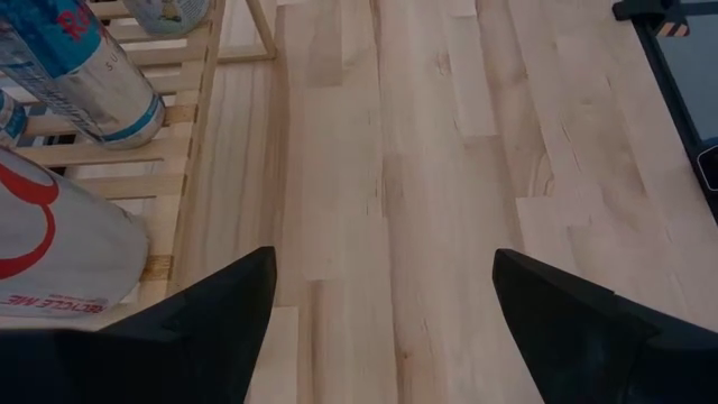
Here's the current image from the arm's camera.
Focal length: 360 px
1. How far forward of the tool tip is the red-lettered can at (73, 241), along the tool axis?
Looks like 4.2 centimeters.
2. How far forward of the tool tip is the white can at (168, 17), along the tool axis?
Looks like 20.0 centimeters.
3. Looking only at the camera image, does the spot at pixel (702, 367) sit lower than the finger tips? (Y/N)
Y.
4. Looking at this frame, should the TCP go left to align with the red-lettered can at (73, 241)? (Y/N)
Y.
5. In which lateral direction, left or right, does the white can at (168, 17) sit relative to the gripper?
Confirmed: left.
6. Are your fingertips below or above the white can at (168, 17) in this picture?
In the picture, the fingertips are below the white can at (168, 17).
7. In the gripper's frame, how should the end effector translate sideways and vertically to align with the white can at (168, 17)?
The gripper should go 15.3 centimeters left and 9.5 centimeters up.
